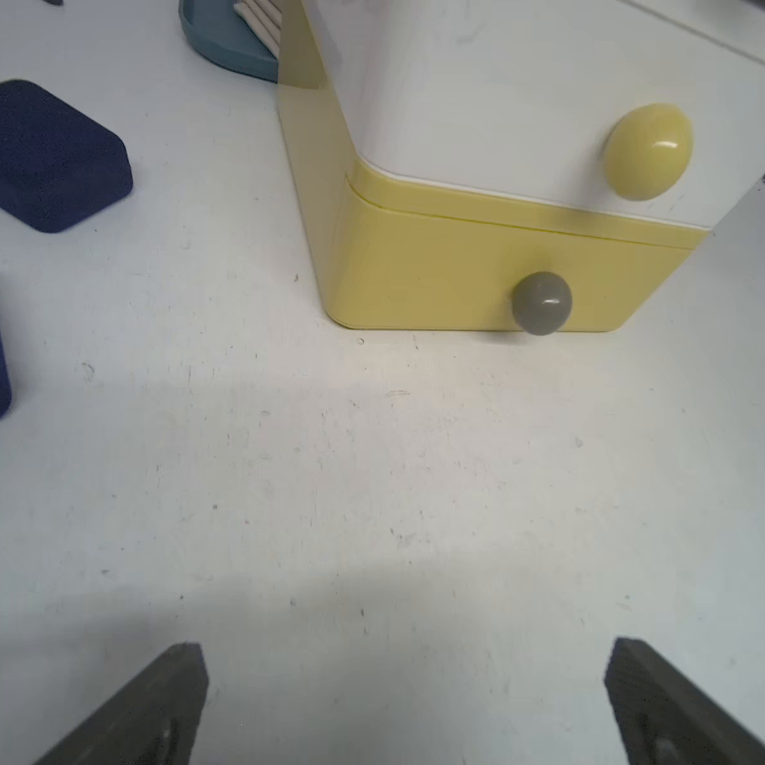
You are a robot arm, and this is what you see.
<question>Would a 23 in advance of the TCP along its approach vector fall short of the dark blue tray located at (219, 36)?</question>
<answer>no</answer>
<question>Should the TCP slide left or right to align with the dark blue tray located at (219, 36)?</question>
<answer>Left, no doubt.</answer>
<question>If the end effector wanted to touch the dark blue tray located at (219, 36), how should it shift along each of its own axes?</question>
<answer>Shift 4.6 in left, 6.8 in up and 12.5 in forward.</answer>
